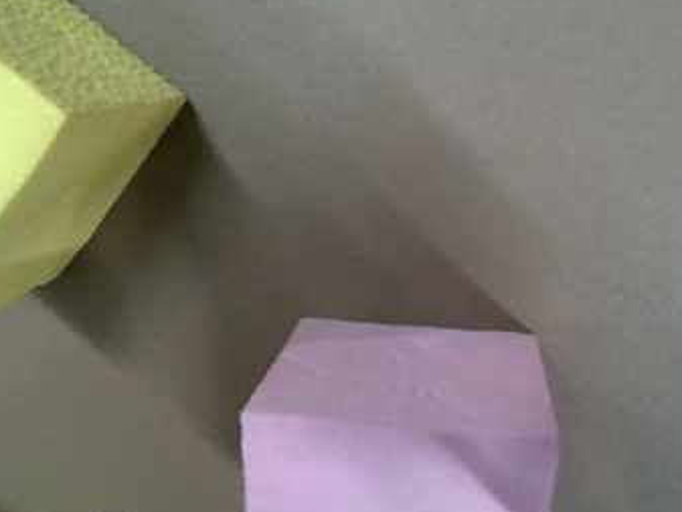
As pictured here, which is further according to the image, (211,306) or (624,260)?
(211,306)

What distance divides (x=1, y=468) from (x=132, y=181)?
0.10 meters

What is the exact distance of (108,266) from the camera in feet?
0.72

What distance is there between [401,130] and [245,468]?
0.09 meters

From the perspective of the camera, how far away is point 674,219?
19.1cm

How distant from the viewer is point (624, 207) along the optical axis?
192mm

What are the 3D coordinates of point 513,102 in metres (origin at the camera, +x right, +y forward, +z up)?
(0.042, 0.191, 0.038)

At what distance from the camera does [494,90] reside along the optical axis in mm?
191

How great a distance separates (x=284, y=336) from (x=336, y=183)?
45 millimetres

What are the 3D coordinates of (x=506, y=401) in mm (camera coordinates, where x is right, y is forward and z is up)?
(36, 165, -31)

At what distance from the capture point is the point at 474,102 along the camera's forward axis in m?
0.19

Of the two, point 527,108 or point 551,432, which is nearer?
point 551,432

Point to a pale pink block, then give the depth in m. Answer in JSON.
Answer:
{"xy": [397, 492], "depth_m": 0.157}

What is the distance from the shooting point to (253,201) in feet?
0.69

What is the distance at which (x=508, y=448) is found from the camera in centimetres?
15.0

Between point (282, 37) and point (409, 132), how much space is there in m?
0.04

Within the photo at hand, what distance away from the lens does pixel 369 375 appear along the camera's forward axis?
0.583 ft
